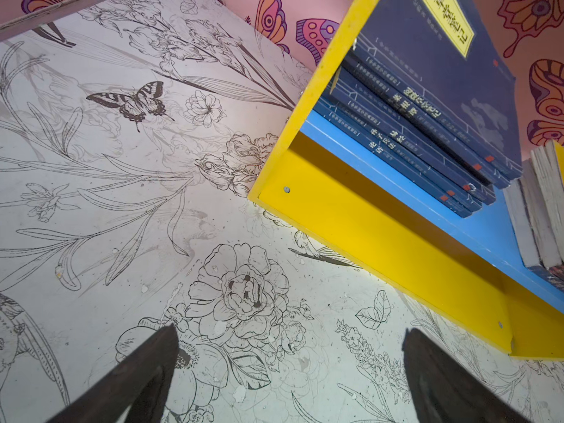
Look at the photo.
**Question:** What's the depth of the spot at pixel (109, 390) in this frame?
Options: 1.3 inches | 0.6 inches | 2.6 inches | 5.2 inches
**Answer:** 2.6 inches

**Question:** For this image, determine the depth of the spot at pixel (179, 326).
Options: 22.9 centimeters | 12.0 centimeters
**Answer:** 22.9 centimeters

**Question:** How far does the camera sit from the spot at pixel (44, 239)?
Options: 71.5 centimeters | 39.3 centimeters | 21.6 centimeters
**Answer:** 21.6 centimeters

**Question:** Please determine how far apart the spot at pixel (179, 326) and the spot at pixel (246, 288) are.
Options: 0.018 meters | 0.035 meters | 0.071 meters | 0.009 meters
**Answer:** 0.071 meters

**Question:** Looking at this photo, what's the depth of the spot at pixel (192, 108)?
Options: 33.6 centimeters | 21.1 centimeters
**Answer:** 33.6 centimeters

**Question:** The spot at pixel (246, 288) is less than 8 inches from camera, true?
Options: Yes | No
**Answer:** No

